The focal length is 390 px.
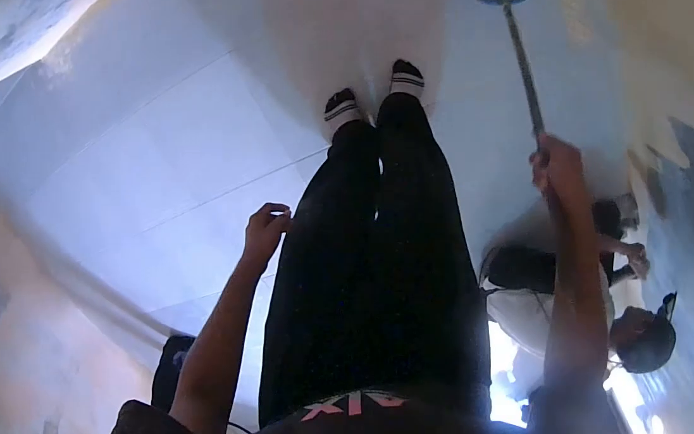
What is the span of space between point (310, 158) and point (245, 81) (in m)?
0.324

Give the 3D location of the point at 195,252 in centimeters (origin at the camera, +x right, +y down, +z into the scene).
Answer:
(-63.1, 16.5, 152.8)

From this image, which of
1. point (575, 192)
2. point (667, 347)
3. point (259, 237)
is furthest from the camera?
point (667, 347)

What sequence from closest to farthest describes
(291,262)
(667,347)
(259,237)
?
(259,237)
(291,262)
(667,347)

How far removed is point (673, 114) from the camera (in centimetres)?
81.4

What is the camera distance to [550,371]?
1.380 feet

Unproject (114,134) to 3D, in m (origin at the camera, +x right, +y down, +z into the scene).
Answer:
(-0.937, -0.281, 1.321)

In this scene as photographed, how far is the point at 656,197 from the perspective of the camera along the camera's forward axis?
1083mm

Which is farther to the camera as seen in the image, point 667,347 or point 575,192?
point 667,347

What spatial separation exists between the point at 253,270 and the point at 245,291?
41 mm

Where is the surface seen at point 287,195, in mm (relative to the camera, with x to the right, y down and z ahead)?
(-204, -70, 1310)

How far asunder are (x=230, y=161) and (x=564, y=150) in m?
1.082

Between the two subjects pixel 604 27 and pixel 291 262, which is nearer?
pixel 291 262

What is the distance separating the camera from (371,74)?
42.50 inches

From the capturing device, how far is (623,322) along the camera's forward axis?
3.515 feet

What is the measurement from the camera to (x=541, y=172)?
46.9 centimetres

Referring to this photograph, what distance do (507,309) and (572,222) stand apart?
107.6cm

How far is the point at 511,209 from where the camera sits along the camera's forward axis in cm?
138.6

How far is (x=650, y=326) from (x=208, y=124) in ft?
5.483

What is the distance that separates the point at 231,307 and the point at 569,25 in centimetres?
122.5

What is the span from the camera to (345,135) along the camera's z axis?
115.5cm

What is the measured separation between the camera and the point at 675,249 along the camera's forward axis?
3.405 ft
